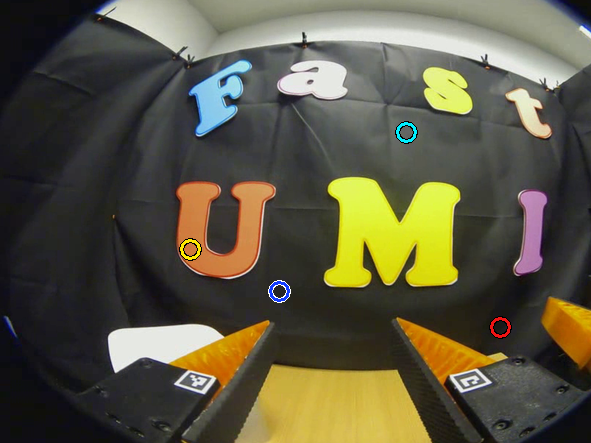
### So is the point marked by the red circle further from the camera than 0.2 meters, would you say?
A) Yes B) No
A) Yes

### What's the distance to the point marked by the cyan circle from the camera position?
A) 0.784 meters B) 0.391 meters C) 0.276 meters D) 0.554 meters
D) 0.554 meters

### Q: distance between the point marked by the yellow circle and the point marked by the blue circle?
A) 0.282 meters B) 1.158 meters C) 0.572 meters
A) 0.282 meters

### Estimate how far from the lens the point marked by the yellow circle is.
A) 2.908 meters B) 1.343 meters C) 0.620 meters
C) 0.620 meters

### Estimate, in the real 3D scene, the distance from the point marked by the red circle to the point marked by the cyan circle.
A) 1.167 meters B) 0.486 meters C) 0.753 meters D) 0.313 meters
C) 0.753 meters

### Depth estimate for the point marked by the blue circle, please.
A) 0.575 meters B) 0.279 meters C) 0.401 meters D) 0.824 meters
A) 0.575 meters

